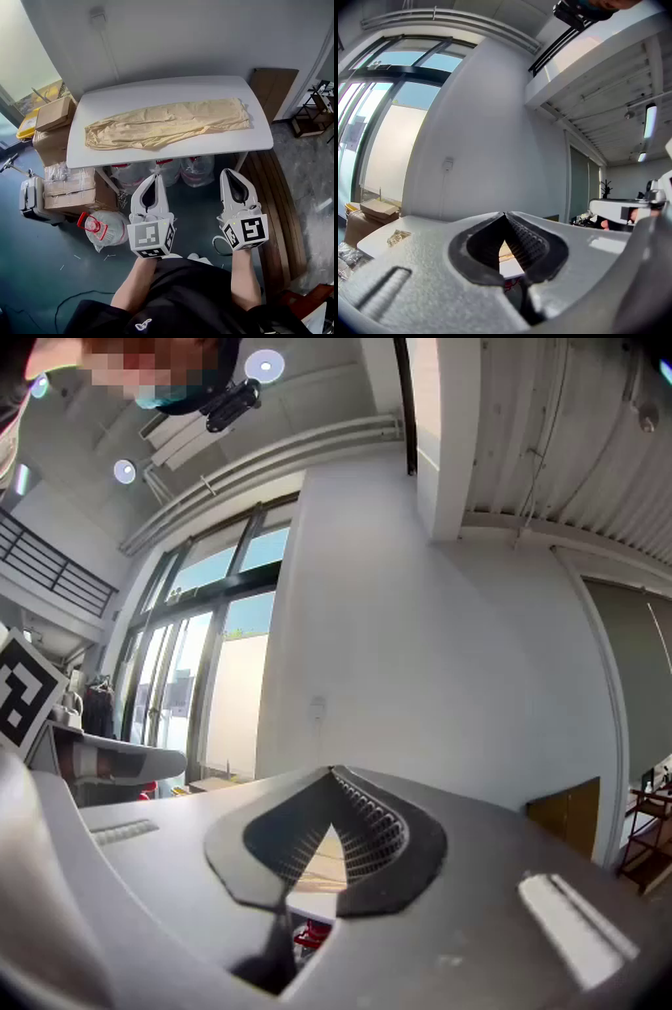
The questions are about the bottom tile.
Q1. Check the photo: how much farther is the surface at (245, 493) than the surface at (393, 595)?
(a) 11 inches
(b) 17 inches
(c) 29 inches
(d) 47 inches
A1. d

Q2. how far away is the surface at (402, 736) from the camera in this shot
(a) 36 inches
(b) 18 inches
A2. a

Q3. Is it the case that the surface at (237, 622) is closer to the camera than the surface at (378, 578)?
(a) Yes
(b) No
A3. b

